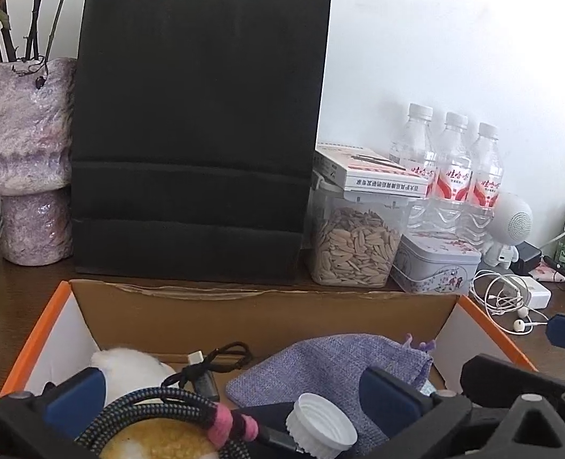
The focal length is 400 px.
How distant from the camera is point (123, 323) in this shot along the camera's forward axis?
27.3 centimetres

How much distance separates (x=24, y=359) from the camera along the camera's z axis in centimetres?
17.0

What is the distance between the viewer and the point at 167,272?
0.42m

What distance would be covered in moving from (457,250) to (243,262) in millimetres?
266

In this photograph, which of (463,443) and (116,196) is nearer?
(463,443)

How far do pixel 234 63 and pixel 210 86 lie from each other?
0.111ft

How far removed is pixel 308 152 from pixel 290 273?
0.14 meters

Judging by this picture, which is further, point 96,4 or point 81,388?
point 96,4

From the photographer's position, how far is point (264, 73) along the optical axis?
1.228 ft

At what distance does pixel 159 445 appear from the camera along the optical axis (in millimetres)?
153

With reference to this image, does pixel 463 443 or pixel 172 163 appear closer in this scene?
pixel 463 443

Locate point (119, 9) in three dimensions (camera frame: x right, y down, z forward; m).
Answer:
(-0.155, -0.229, 0.334)

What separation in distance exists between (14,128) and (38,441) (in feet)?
1.25

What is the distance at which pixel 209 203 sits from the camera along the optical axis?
1.350 feet

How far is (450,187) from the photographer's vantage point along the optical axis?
516 mm

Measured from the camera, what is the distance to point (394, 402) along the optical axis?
0.11 meters

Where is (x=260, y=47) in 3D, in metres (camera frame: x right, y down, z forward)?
(-0.017, -0.182, 0.366)

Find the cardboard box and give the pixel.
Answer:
[262,309]
